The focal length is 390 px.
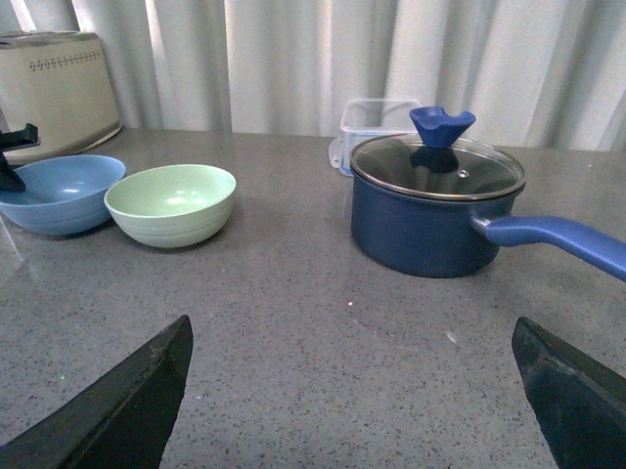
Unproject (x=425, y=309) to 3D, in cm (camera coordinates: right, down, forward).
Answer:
(9.8, 6.1, 33.9)

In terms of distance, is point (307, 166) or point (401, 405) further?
point (307, 166)

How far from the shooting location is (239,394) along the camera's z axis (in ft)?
0.866

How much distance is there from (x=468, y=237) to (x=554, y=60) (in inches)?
20.12

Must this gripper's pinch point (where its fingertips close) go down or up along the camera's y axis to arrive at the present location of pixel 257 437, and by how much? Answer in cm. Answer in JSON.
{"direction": "down", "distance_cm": 9.9}

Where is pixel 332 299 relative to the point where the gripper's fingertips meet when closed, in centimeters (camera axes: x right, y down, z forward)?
(0.9, 3.2, 25.0)

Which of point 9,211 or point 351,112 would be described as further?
point 351,112

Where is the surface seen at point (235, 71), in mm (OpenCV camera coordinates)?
(-149, -320, 741)

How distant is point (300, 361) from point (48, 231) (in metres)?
0.326

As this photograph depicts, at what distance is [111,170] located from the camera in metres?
0.497

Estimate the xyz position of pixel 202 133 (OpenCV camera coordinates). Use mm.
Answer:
(-228, -218, 801)

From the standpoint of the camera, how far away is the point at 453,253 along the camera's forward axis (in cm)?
35.7

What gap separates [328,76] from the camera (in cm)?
71.9

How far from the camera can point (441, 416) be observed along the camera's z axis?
250 mm

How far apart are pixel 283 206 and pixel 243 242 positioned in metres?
0.099

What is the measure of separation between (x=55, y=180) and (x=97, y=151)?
22.3cm

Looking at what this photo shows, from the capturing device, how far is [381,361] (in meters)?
0.289

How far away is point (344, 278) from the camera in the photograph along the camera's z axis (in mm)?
376

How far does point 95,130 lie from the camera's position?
73.0 centimetres

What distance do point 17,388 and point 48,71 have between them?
0.542m

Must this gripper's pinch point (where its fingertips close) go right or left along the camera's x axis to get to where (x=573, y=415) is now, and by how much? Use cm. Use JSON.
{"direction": "right", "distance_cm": 4.6}

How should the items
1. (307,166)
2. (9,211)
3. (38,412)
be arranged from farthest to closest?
(307,166) > (9,211) > (38,412)

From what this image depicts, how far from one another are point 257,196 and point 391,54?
0.374m

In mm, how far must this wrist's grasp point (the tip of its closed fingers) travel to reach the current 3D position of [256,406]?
184

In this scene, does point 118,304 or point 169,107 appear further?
point 169,107

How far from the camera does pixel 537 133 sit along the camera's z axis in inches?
28.45

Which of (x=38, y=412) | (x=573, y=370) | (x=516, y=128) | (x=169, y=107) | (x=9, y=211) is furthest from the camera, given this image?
(x=169, y=107)
